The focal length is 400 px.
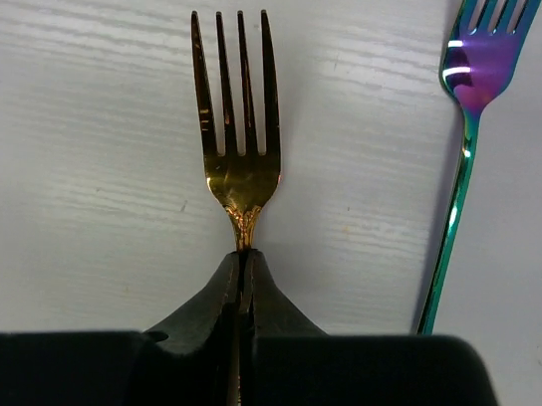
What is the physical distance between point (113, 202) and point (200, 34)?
6.9cm

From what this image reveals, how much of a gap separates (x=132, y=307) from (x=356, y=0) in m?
0.142

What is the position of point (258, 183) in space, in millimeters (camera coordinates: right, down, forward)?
(-4, -7, 137)

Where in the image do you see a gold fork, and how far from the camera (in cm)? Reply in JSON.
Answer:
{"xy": [243, 179], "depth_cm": 13.6}

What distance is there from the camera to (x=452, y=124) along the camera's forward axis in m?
0.137

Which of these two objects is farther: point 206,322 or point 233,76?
point 233,76

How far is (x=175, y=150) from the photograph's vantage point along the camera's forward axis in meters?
0.141

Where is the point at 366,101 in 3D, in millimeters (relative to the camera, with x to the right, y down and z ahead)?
(32, -35, 135)

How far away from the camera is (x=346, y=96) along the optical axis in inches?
5.31

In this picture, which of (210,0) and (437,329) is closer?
(210,0)

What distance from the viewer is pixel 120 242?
152 mm

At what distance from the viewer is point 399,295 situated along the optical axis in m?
0.157

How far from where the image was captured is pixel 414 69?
0.432ft

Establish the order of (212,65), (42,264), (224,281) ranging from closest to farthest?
(224,281)
(212,65)
(42,264)

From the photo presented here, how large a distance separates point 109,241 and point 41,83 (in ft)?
0.203

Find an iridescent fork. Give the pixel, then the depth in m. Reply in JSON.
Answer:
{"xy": [472, 88], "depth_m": 0.129}

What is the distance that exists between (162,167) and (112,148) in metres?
0.019

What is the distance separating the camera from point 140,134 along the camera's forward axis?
0.458 ft

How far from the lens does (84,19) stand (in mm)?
128
